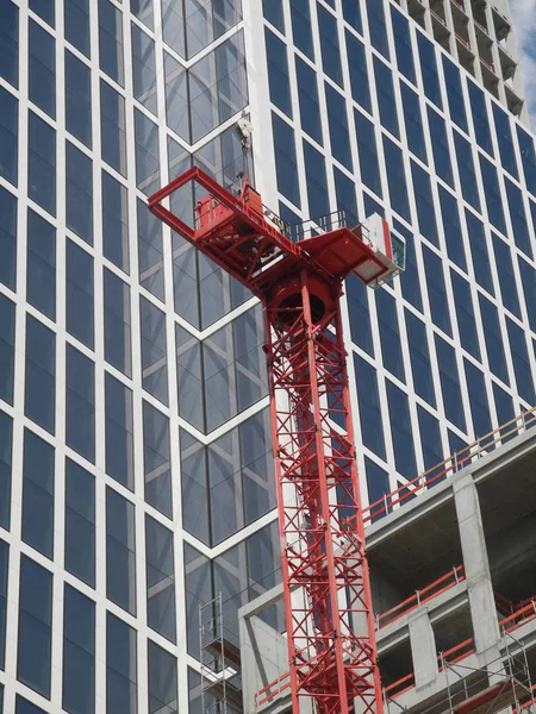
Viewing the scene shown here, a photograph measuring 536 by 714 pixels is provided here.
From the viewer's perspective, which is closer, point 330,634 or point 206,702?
point 330,634

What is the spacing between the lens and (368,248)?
7031 centimetres

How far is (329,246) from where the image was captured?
69.6 meters

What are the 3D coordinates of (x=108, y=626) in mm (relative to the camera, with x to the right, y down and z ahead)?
(-6999, 11874, 77875)

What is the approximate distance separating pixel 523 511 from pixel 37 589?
22186mm

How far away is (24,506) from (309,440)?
597 inches

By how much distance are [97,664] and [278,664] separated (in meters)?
11.8

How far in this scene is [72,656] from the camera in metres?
74.6

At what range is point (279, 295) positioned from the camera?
69562 mm

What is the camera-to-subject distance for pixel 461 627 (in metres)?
61.9

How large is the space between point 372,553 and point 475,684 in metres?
9.78

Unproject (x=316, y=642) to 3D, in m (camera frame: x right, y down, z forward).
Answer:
(1.71, 10.10, 62.66)

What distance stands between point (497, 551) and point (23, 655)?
67.0 ft

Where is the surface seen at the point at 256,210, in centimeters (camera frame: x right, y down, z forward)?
(-45, -580, 6981)

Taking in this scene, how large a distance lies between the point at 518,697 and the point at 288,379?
1803 centimetres

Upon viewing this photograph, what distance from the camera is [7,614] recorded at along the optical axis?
72250 millimetres

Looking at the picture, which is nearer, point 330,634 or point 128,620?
point 330,634

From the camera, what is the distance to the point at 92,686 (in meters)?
75.1

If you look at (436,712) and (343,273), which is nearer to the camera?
(436,712)

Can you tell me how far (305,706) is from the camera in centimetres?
6156

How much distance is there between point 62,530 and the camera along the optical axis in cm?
7788
